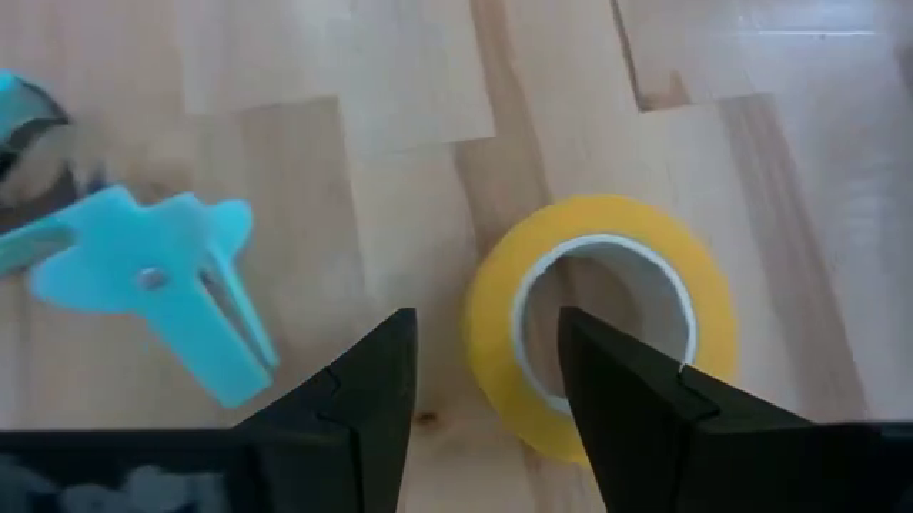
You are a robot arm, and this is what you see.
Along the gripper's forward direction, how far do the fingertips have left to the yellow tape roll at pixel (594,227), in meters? 0.016 meters.
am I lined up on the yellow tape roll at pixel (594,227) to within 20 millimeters No.
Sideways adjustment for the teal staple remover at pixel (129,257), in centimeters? Left 7.7 centimeters.
